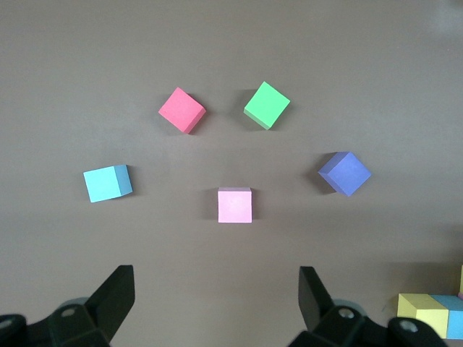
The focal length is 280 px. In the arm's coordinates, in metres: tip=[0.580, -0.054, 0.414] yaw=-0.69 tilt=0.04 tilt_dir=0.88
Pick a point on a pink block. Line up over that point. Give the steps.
Pink block: pixel (181, 110)
Going straight down, the gripper lands at: (228, 199)
Error right in the image ≈ -0.084 m
Error up in the image ≈ 0.166 m
Image right, in the arm's axes = (cos(yaw), sin(yaw)) = (cos(-0.69), sin(-0.69)) = (0.771, -0.637)
Image up, in the arm's axes = (-sin(yaw), cos(yaw)) = (0.637, 0.771)
Move = error right * image right + error up * image up = -0.084 * (0.771, -0.637) + 0.166 * (0.637, 0.771) = (0.041, 0.181) m
Target = tip + move = (0.580, -0.054) + (0.041, 0.181) = (0.621, 0.127) m
Length of the move = sqrt(0.041^2 + 0.181^2) = 0.186 m
Already lined up (within 0.02 m)? 0.186 >= 0.02, so no
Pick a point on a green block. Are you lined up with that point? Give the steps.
Green block: pixel (268, 104)
Going straight down, the gripper lands at: (228, 199)
Error right in the image ≈ 0.073 m
Error up in the image ≈ 0.173 m
Image right, in the arm's axes = (cos(yaw), sin(yaw)) = (cos(-0.69), sin(-0.69)) = (0.771, -0.637)
Image up, in the arm's axes = (-sin(yaw), cos(yaw)) = (0.637, 0.771)
Move = error right * image right + error up * image up = 0.073 * (0.771, -0.637) + 0.173 * (0.637, 0.771) = (0.166, 0.087) m
Target = tip + move = (0.580, -0.054) + (0.166, 0.087) = (0.746, 0.033) m
Length of the move = sqrt(0.166^2 + 0.087^2) = 0.187 m
Lined up (within 0.02 m)? 0.187 >= 0.02, so no
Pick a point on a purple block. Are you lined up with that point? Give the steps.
Purple block: pixel (344, 171)
Going straight down, the gripper lands at: (228, 199)
Error right in the image ≈ 0.216 m
Error up in the image ≈ 0.050 m
Image right, in the arm's axes = (cos(yaw), sin(yaw)) = (cos(-0.69), sin(-0.69)) = (0.771, -0.637)
Image up, in the arm's axes = (-sin(yaw), cos(yaw)) = (0.637, 0.771)
Move = error right * image right + error up * image up = 0.216 * (0.771, -0.637) + 0.050 * (0.637, 0.771) = (0.198, -0.099) m
Target = tip + move = (0.580, -0.054) + (0.198, -0.099) = (0.778, -0.153) m
Length of the move = sqrt(0.198^2 + (-0.099)^2) = 0.221 m
Lined up (within 0.02 m)? 0.221 >= 0.02, so no
